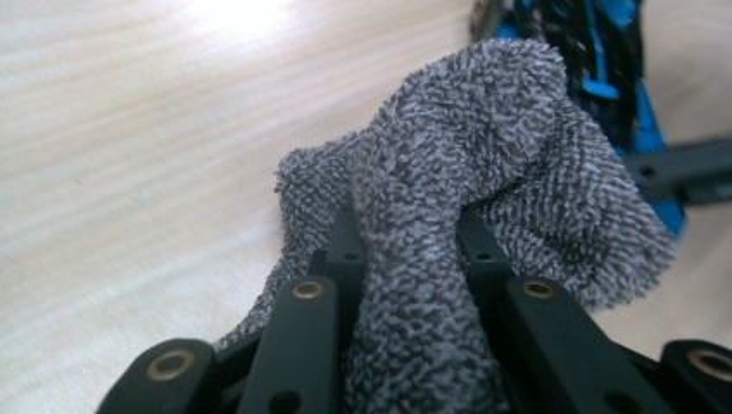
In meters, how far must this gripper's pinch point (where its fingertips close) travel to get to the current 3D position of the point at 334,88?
0.066

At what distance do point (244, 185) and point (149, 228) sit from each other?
0.101 ft

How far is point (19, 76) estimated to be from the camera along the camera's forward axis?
12.4cm

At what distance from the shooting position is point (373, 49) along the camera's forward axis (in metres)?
0.157

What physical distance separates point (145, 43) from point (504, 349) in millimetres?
154

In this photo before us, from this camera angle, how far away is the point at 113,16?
0.140m

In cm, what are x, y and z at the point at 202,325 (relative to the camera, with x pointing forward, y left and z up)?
(10.5, 4.6, -3.3)

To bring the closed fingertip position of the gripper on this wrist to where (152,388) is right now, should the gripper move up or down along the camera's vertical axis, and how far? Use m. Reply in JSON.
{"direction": "down", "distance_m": 0.017}

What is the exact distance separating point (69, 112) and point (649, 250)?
6.62 inches

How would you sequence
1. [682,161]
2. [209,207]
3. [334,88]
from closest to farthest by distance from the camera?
[682,161] → [209,207] → [334,88]

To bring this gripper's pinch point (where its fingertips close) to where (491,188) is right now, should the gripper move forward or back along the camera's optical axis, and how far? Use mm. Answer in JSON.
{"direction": "back", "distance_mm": 31}

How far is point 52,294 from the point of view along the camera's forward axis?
0.101m

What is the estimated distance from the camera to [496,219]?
0.087 m

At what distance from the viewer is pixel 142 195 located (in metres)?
0.116

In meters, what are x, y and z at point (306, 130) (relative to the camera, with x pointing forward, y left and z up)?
(0.136, 0.022, 0.028)

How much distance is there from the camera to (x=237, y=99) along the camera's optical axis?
136 mm

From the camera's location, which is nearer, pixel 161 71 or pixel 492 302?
pixel 492 302

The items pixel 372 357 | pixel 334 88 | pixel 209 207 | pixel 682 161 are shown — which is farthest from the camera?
pixel 334 88

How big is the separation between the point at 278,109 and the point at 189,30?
0.050m

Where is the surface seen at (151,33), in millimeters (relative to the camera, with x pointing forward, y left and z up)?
(140, 81, 66)

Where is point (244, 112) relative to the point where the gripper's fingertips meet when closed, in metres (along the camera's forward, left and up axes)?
(0.021, 0.053, 0.041)

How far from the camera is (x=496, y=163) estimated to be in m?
0.080

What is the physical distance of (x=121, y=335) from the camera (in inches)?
3.95

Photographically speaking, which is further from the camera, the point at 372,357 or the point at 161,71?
the point at 161,71

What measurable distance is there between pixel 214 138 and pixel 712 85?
238 millimetres

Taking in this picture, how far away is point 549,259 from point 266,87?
4.41 inches

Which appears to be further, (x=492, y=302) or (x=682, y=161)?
(x=682, y=161)
